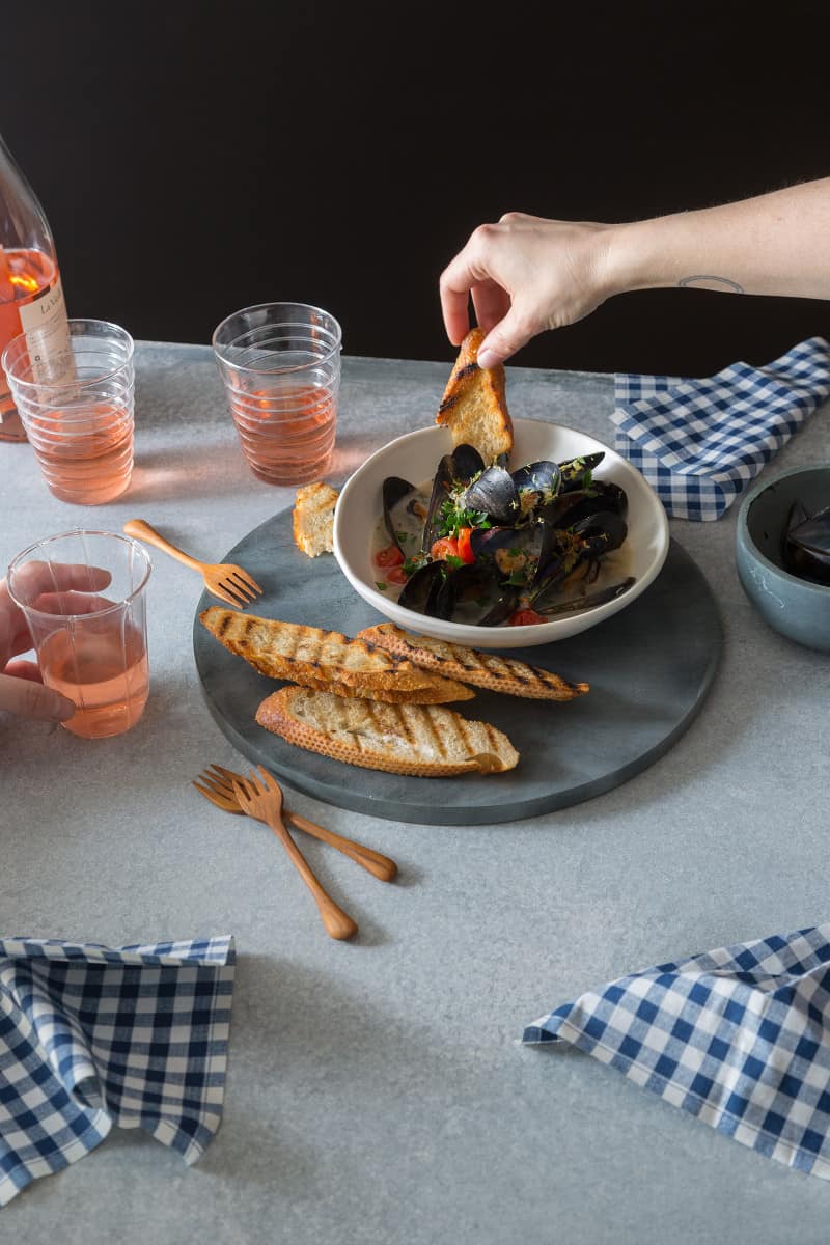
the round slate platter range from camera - 1077 mm
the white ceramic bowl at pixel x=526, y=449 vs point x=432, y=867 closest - point x=432, y=867
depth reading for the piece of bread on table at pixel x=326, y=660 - 1079 mm
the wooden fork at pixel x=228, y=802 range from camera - 1050 mm
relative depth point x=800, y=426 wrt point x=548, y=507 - 187 mm
